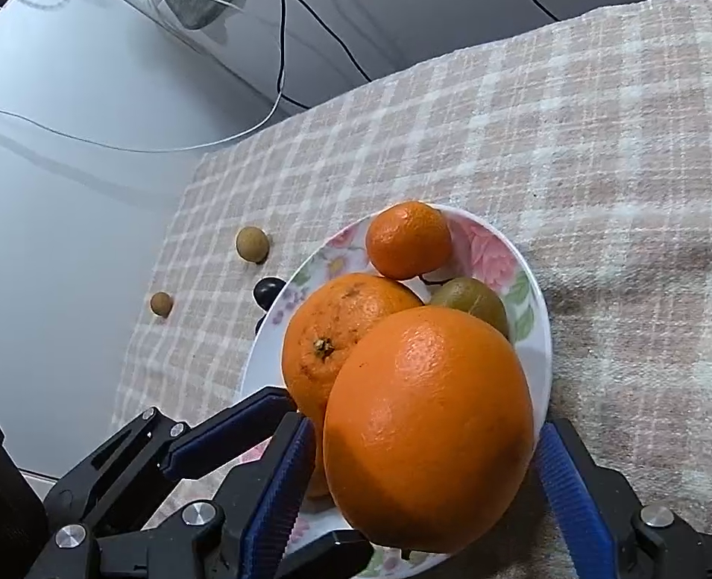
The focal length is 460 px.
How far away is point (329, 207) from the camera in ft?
1.092

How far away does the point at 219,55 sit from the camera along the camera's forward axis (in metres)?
0.610

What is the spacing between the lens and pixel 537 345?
154mm

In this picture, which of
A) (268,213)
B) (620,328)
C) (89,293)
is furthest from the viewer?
(89,293)

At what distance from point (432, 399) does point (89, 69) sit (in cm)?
63.5

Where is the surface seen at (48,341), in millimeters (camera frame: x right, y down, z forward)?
(-384, 58, 474)

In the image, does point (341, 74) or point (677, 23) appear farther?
point (341, 74)

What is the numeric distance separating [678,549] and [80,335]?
23.86 inches

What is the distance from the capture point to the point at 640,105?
0.620 feet

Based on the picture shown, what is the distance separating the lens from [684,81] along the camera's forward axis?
0.570ft

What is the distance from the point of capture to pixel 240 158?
50.0 cm

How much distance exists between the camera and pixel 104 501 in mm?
148

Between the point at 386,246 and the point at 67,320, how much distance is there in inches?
19.07

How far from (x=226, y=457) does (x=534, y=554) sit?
12.6 cm

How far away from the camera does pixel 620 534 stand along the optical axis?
0.206ft

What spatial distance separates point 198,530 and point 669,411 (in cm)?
15.4

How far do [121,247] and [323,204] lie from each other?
0.350m

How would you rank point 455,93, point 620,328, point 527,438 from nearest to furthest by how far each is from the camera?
point 527,438, point 620,328, point 455,93

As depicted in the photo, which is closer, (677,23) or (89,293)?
(677,23)

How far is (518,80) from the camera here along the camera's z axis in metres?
0.255

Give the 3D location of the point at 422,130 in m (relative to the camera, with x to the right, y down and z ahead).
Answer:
(0.043, -0.109, 0.298)

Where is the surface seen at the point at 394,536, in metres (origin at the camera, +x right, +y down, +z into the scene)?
(0.008, 0.061, 0.103)

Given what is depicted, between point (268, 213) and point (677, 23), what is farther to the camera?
point (268, 213)
